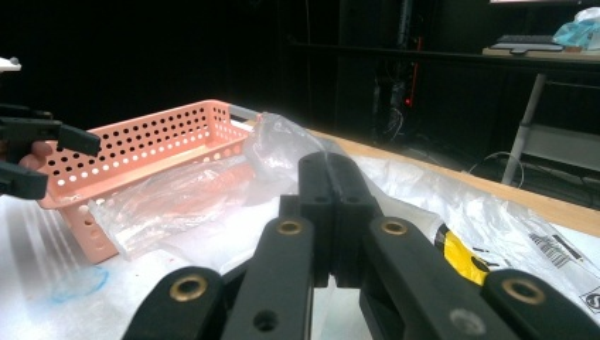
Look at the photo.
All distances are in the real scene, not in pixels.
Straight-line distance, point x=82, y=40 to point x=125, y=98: 19.8 cm.
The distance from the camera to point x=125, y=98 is 101.9 cm.
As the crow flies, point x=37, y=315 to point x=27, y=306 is 1.9 cm.
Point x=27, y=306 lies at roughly 27.9 cm from the camera.
